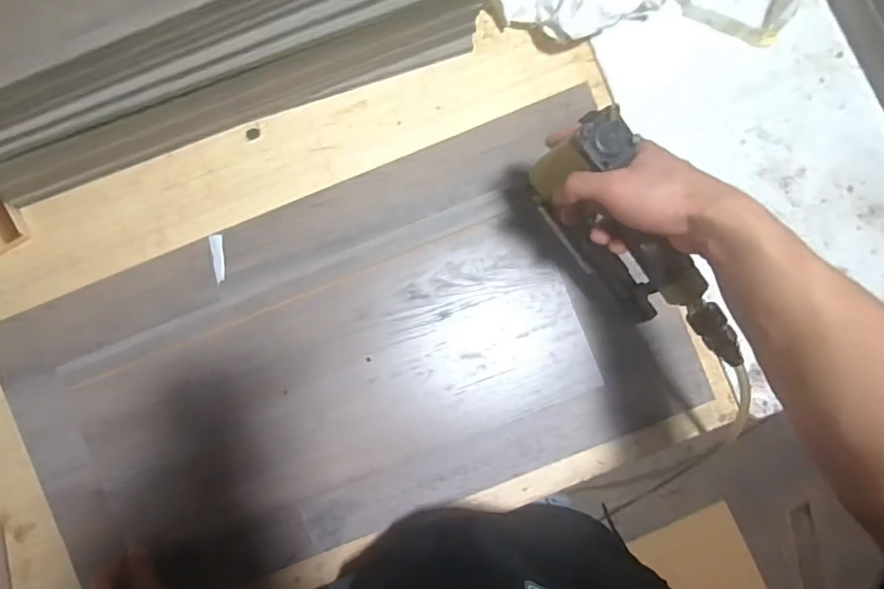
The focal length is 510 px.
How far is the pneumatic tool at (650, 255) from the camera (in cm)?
45.3
